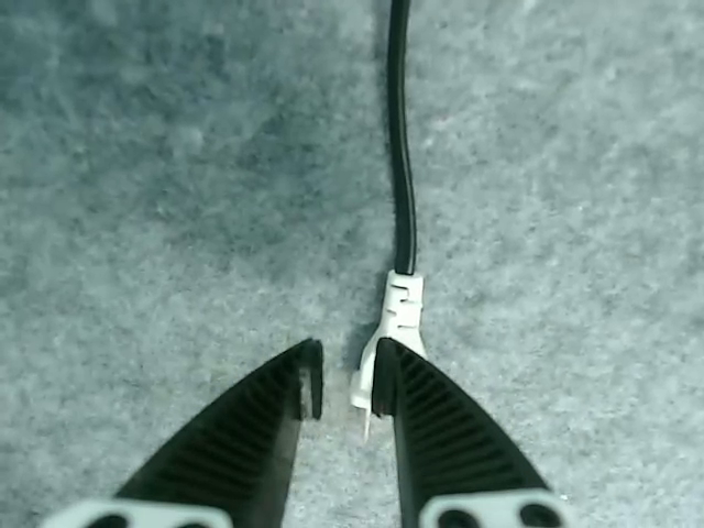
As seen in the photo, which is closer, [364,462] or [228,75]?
[228,75]

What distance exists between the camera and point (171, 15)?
0.11m

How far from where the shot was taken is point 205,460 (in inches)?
3.37

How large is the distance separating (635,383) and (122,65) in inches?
6.45

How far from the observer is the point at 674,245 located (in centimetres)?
13.4

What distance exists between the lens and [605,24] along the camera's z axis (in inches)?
4.61

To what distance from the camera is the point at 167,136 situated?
123 millimetres

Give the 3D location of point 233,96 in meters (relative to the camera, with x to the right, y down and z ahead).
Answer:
(-0.031, -0.041, 0.120)

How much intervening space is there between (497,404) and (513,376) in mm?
11

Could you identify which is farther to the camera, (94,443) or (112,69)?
(94,443)

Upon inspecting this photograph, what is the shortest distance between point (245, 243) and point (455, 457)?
7.6 cm

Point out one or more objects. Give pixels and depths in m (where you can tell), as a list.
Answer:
- small white two-prong plug (398, 314): 0.132 m
- black cord (398, 133)

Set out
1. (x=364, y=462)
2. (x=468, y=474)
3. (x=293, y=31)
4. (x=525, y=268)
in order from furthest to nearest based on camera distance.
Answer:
1. (x=364, y=462)
2. (x=525, y=268)
3. (x=293, y=31)
4. (x=468, y=474)

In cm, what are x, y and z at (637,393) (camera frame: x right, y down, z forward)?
(8.3, 3.9, 15.0)

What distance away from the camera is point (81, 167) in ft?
0.41

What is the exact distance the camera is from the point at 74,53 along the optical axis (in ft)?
0.38

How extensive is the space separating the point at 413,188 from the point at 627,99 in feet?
0.18

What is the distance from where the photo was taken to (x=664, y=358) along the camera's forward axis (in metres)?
0.15
